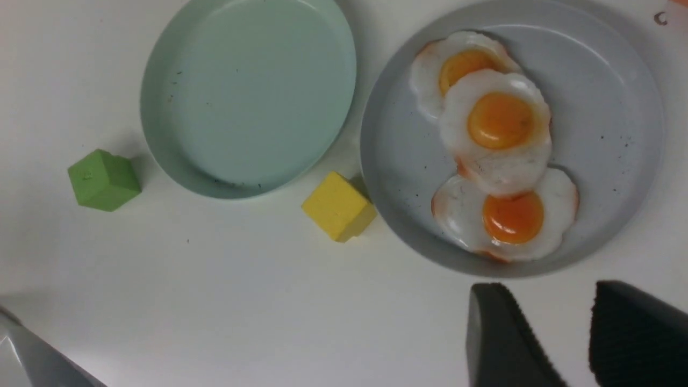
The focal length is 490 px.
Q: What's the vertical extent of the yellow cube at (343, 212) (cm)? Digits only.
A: 3.4
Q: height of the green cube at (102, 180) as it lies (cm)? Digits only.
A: 3.7
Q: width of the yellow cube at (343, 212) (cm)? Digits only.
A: 4.5
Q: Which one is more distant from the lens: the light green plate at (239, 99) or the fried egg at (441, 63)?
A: light green plate
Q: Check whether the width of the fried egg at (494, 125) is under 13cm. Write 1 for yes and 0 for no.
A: 1
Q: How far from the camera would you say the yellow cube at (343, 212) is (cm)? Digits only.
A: 32.4
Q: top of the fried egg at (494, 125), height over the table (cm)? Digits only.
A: 2.3
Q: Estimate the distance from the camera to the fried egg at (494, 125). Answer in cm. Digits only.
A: 31.4
